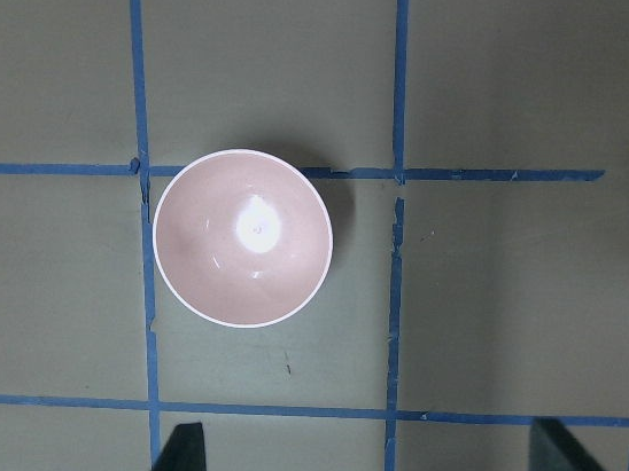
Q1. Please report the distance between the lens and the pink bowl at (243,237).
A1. It's about 50 centimetres away.

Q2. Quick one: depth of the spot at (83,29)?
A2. Its depth is about 49 centimetres.

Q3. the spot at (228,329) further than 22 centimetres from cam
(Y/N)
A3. Y

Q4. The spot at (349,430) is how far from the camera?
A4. Somewhere near 53 centimetres.

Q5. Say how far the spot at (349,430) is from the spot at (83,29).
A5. Best guess: 46 centimetres.

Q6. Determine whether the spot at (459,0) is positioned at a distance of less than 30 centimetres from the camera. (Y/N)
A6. N

